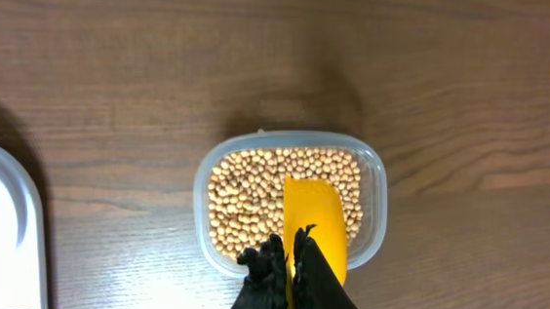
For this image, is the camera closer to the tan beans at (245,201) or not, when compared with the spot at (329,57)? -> yes
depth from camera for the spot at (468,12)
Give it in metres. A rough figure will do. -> about 0.34 m
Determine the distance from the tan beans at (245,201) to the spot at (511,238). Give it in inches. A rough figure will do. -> about 13 in
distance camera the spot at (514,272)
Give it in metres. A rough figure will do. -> about 0.38 m
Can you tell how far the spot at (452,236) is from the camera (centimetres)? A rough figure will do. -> about 36 cm
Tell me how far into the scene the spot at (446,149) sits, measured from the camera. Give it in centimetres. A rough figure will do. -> about 35 cm
